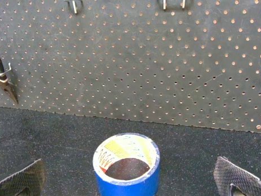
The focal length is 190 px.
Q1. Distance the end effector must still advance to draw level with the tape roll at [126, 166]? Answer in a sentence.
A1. Only counting the approach direction, the tape roll at [126, 166] is forward of the fingertip plane by 13.7 cm.

